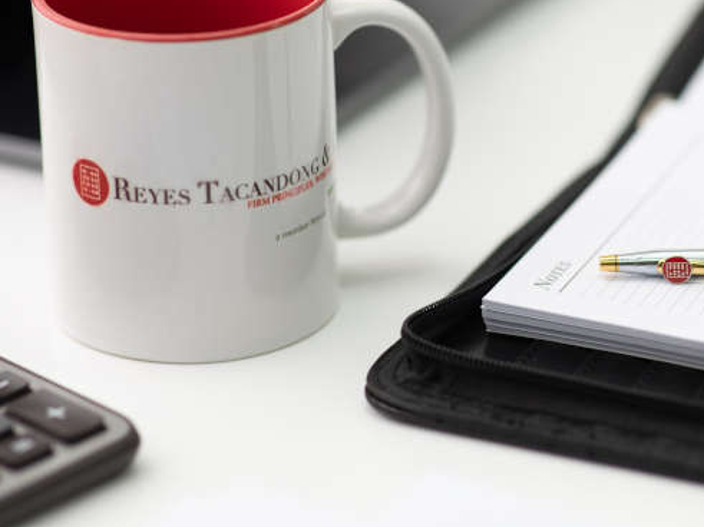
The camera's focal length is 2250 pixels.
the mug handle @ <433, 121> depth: 632 mm
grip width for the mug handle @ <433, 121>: 37 mm
